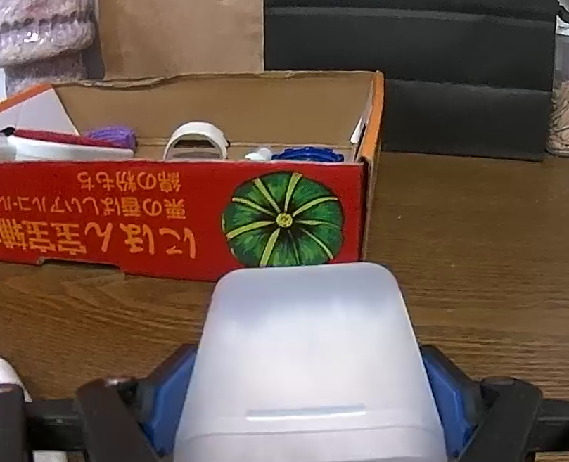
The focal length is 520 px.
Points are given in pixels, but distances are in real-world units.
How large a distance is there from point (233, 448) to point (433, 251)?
0.232 metres

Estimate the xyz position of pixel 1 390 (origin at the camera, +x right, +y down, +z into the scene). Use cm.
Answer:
(-5.2, 2.9, 8.3)

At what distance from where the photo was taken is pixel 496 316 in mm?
238

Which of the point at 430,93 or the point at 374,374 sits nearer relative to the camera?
the point at 374,374

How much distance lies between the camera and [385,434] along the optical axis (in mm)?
84

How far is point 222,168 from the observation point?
0.779ft

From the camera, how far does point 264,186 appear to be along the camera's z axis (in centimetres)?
23.8

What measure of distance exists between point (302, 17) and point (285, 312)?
0.363 meters

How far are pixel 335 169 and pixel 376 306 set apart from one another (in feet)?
0.389

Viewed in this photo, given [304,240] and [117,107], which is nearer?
[304,240]

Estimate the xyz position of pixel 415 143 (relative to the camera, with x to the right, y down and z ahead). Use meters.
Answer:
(0.113, -0.077, 0.441)

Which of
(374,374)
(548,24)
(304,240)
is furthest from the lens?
(548,24)

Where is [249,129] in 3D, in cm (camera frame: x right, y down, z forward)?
(-3.2, -9.1, 46.4)

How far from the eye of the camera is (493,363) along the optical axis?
20.8 cm

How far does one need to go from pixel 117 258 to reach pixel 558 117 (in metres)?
0.383

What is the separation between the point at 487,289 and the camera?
0.257 m

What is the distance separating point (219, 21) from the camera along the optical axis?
470 mm

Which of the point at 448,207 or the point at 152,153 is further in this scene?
the point at 152,153

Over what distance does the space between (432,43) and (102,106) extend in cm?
31.3

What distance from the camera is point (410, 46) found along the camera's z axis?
0.410 m

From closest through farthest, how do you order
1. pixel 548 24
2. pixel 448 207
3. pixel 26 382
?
pixel 26 382 < pixel 448 207 < pixel 548 24

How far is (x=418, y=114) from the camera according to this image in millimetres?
431

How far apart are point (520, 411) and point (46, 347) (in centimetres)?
21.7
